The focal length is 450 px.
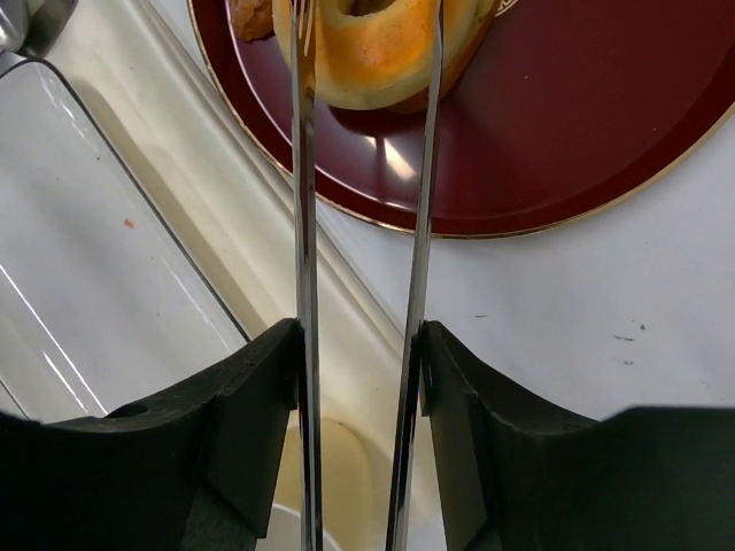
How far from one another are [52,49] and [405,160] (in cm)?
23.1

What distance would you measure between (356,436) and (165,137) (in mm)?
216

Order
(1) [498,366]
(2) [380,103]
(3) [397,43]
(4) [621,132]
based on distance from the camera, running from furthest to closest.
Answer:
(1) [498,366] → (4) [621,132] → (2) [380,103] → (3) [397,43]

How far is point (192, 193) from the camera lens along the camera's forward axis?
0.894ft

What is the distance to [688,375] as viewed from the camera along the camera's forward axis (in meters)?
0.25

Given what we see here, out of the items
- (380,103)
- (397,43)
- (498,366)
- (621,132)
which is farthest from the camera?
(498,366)

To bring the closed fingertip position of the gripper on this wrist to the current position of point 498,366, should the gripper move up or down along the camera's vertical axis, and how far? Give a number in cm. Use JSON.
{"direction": "down", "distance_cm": 3.7}

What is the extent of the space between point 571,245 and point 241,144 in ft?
0.64

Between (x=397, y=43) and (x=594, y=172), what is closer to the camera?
(x=397, y=43)

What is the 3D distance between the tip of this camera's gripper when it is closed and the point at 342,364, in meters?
0.12

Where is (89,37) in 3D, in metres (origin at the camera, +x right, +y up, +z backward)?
(-0.175, 0.143, -0.270)

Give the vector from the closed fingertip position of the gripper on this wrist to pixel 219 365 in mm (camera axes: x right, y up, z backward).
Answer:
(-30, -2, 46)

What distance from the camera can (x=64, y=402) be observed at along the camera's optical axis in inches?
11.44

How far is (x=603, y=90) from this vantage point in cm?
23.6

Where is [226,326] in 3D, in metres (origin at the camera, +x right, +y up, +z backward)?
(-0.091, -0.033, -0.270)

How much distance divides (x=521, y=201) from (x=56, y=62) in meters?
0.29

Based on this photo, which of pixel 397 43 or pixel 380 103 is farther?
pixel 380 103

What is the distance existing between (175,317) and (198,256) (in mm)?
41

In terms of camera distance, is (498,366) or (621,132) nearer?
(621,132)

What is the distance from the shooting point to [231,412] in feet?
0.28

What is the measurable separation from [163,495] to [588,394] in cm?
25.4

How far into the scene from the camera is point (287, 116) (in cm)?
25.9

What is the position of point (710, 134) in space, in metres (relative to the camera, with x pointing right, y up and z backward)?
(0.160, 0.066, -0.215)

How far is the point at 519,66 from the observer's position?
0.24 metres

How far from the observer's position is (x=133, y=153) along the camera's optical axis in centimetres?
27.0

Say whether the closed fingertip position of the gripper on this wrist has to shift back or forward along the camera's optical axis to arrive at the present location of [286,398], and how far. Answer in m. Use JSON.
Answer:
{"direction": "back", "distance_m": 0.018}

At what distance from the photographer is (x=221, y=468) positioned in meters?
0.08
